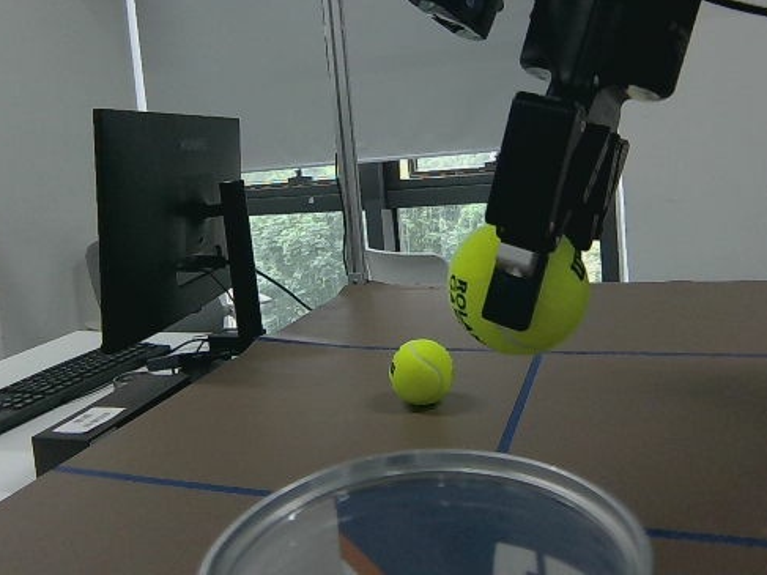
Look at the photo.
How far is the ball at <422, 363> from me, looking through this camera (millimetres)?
745 mm
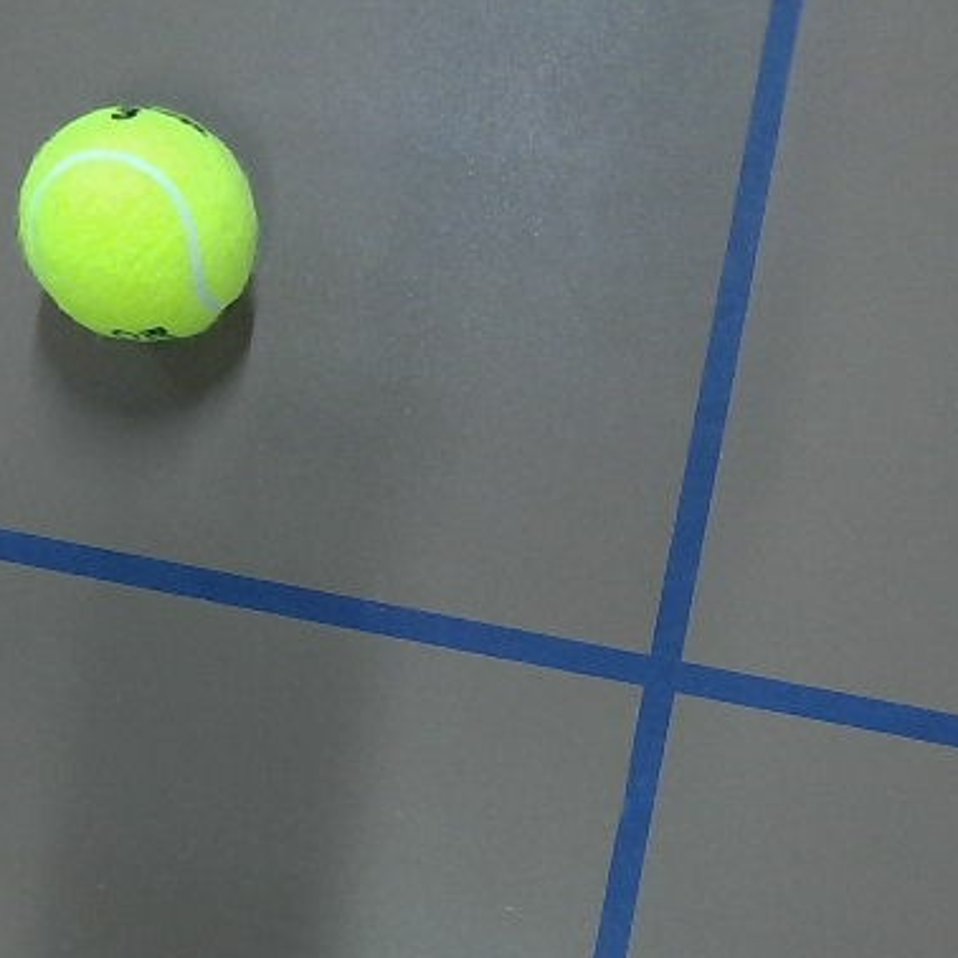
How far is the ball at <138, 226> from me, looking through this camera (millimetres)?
322 mm
